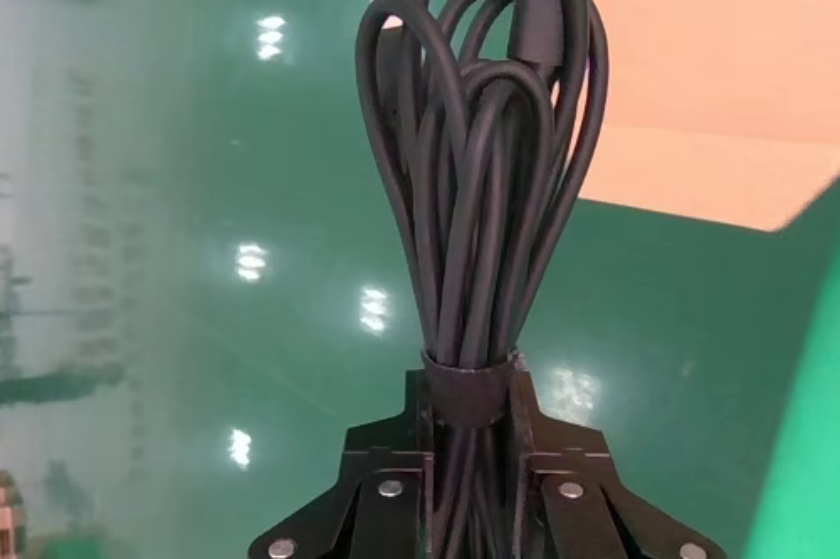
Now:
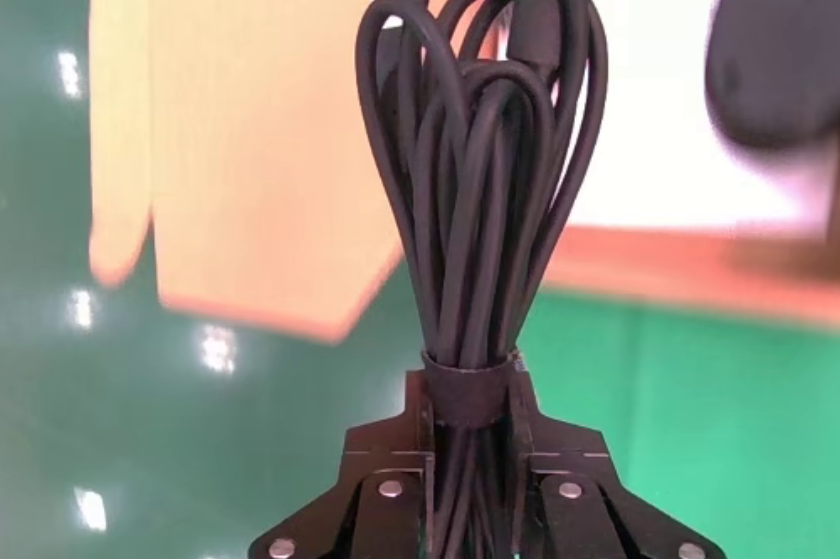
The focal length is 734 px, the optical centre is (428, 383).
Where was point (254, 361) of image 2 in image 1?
[637, 215]
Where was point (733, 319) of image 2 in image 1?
out of view
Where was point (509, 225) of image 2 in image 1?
on the gripper
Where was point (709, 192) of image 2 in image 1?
out of view
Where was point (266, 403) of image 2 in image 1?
[643, 254]
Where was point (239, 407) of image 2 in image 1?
[610, 258]
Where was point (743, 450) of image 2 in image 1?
out of view
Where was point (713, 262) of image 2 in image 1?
out of view
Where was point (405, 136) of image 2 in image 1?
on the gripper
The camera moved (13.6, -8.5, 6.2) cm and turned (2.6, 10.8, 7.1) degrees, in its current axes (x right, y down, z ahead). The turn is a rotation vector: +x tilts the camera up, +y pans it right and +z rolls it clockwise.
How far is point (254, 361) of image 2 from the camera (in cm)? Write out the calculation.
Match in image 1: (637, 215)
Lens distortion: small
Corrected for the turn = (637, 215) rotated by (-2.6, -10.8, -7.1) degrees = (473, 239)
Shift in x = 473 - 254 = 219 px
Pixels from centre = 473 - 428 = 45 px
Depth = (focal length × move right - pixels from centre × move ahead) / shift = (734 × 13.6 - 45 × 6.2) / 219 = (9982.4 - 279) / 219 = 9703.4 / 219 = 44.3 cm
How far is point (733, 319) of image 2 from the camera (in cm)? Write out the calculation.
Match in image 1: out of view, so can't triangulate
Depth by eye ≈ 27.1 cm
